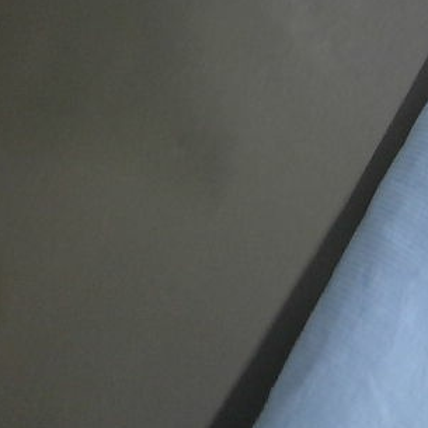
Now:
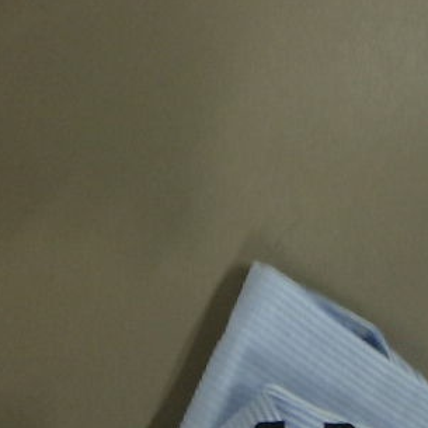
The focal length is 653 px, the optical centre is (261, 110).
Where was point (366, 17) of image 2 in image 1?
out of view
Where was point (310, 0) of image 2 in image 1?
out of view
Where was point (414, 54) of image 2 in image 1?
out of view
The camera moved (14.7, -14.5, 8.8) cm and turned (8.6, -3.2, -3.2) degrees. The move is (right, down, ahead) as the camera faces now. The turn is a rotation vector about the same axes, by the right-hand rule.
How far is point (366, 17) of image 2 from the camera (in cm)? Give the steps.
In image 1: out of view, so can't triangulate
Estimated depth ≈ 27.7 cm
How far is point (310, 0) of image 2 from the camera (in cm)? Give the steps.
In image 1: out of view, so can't triangulate
Estimated depth ≈ 26.4 cm
